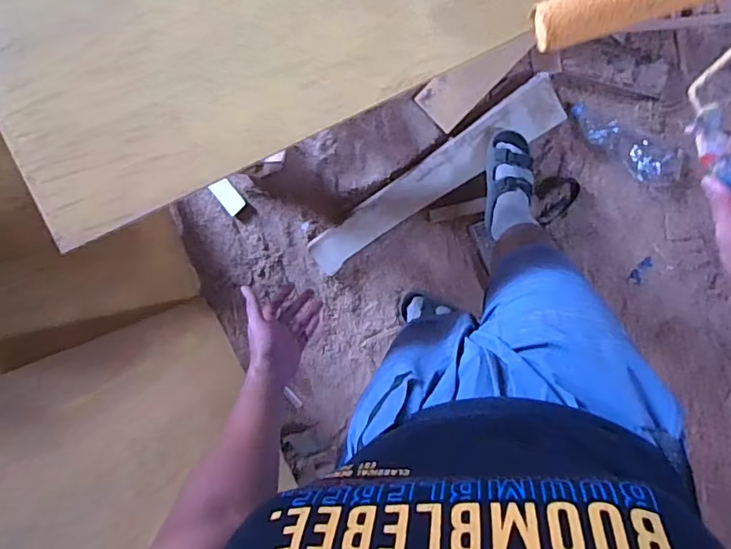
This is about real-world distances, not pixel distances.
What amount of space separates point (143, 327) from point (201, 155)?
75.4cm

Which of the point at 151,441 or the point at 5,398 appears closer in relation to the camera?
the point at 5,398

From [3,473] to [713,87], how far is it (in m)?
1.796

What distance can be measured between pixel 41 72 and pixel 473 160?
38.65 inches

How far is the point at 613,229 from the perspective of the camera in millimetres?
1418

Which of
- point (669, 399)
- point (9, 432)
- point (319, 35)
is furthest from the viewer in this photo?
point (9, 432)

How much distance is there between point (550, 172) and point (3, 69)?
120.0 cm

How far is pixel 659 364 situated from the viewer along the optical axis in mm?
1459

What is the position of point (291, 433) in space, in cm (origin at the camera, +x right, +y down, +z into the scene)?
(-21.5, 46.3, 155.0)

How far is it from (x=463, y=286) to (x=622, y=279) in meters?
0.427

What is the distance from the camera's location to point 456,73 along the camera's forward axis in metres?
1.339

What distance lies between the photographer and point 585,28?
1.947 feet

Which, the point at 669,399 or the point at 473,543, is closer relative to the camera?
the point at 473,543

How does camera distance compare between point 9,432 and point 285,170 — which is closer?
point 9,432

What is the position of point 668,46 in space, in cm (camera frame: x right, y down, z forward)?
(75.8, -57.0, 131.4)

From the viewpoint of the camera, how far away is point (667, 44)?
1.314m

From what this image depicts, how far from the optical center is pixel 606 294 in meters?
1.459

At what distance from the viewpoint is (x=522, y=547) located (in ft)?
0.797

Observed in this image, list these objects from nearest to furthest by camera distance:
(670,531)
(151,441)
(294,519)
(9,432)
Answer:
(670,531)
(294,519)
(9,432)
(151,441)

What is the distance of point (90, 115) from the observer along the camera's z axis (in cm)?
73.5

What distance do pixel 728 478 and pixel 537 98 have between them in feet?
3.705

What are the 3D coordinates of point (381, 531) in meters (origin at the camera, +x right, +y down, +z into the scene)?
(0.008, 0.129, 0.266)

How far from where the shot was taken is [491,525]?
10.15 inches
